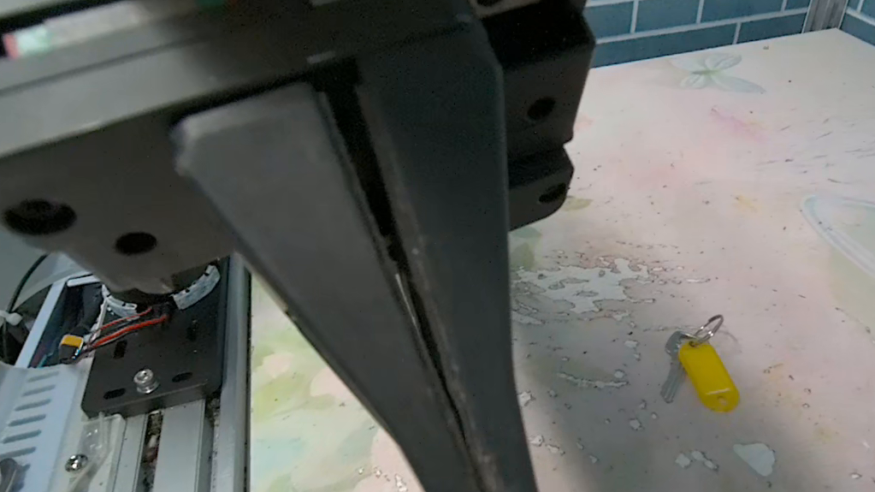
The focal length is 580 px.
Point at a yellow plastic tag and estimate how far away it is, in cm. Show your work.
Position in the image: (704, 369)
Opposite edges: (688, 341), (728, 411)
Size in the image = sqrt((728 - 688)^2 + (411 - 341)^2) = 81 px
Physical size: about 4.5 cm
Distance = focal length * physical size / size in the image = 580 * 4.5 / 81 = 32.2 cm
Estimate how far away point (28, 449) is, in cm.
30.7
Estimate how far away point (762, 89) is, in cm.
60.5
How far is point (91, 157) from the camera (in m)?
0.072
